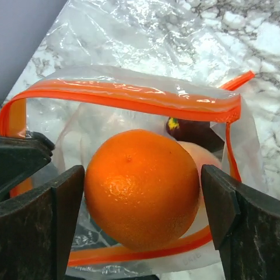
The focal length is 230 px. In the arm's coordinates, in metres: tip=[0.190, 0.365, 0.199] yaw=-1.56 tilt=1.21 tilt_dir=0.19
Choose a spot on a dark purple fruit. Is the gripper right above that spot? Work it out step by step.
Dark purple fruit: pixel (190, 129)
Going straight down, the gripper lands at: (142, 169)
Offset right in the picture ≈ 0.005 m
Offset up in the picture ≈ 0.062 m
Picture right, in the arm's axes = (cos(yaw), sin(yaw)) = (cos(-1.56), sin(-1.56)) = (0.011, -1.000)
Picture up, in the arm's axes = (-sin(yaw), cos(yaw)) = (1.000, 0.011)
Move = offset right × picture right + offset up × picture up = 0.005 × (0.011, -1.000) + 0.062 × (1.000, 0.011) = (0.062, -0.004) m
Goal = tip + move = (0.190, 0.365) + (0.062, -0.004) = (0.252, 0.361) m
Length of the move = √(0.062² + (-0.004)²) = 0.062 m
Lined up (within 0.02 m)? 0.062 ≥ 0.02, so no
